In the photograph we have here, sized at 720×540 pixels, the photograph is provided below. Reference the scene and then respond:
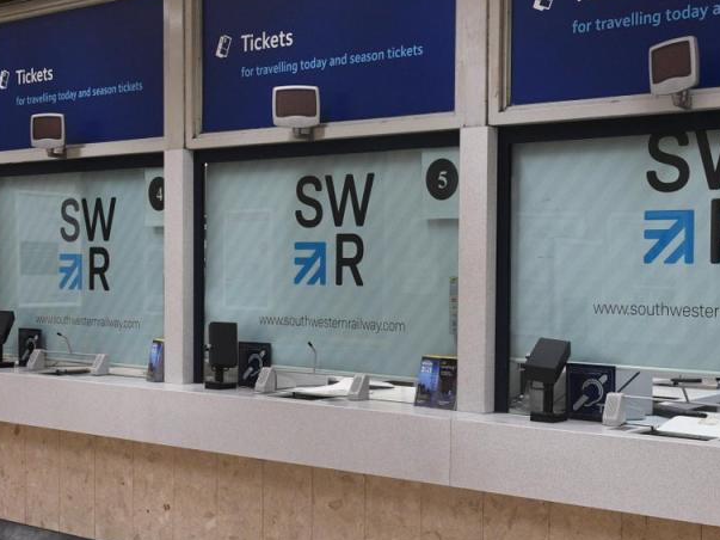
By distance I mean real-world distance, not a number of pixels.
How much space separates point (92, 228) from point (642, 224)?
3.38 metres

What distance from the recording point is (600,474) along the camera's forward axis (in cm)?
366

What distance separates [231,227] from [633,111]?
7.61 feet

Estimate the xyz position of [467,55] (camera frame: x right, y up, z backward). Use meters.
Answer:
(0.47, 0.93, -4.29)

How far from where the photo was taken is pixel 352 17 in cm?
478

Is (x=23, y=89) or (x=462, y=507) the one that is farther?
(x=23, y=89)

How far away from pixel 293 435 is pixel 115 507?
151cm

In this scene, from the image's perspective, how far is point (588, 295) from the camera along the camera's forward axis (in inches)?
162

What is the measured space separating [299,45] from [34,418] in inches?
102

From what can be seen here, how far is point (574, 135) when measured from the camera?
4115mm

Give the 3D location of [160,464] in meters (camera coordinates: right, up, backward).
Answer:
(-1.06, -1.04, -5.30)

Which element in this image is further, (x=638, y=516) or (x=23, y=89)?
(x=23, y=89)

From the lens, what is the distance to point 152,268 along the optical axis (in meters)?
5.66

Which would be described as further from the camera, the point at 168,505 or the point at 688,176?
the point at 168,505

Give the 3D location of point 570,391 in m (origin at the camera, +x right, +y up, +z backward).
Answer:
(0.87, -0.50, -4.07)

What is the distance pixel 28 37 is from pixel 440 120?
310 cm

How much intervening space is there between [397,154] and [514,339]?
1.05m

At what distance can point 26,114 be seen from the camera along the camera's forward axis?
6.23m

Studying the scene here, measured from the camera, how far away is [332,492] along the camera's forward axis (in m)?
4.62

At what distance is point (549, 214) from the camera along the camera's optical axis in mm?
4214

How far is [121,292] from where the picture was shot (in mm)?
5816

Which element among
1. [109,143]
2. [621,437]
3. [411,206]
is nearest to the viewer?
[621,437]

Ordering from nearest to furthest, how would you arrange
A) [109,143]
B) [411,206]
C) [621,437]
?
[621,437], [411,206], [109,143]
